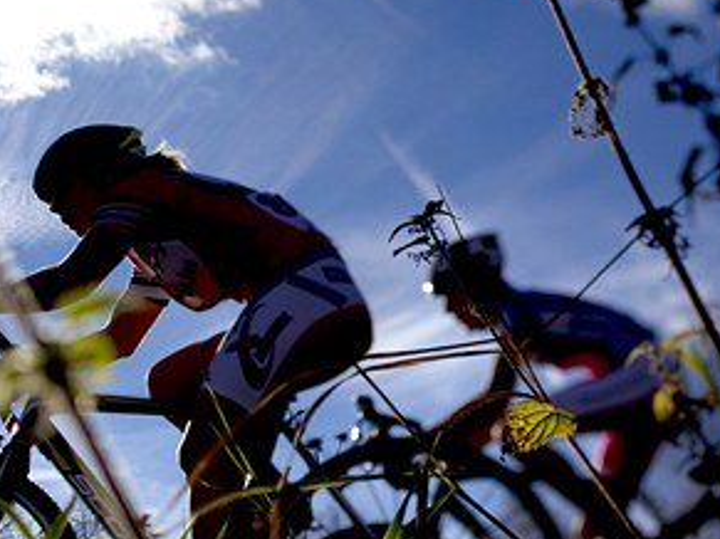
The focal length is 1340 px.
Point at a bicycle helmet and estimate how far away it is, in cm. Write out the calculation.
Location: (82, 157)
Edge pixels: (35, 181), (137, 129)
Apparent span = √((137 - 35)² + (181 - 129)²) = 114 px
Actual span ≈ 31.5 cm
Depth = focal length × actual span / apparent span = 1340 × 31.5 / 114 = 370.3 cm
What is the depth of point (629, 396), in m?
3.646
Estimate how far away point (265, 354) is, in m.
3.229
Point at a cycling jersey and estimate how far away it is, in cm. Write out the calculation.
Location: (231, 265)
Edge pixels: (120, 181), (308, 332)
Apparent span = √((308 - 120)² + (332 - 181)²) = 241 px
Actual span ≈ 61.0 cm
Depth = focal length × actual span / apparent span = 1340 × 61.0 / 241 = 339.2 cm
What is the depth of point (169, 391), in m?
3.728
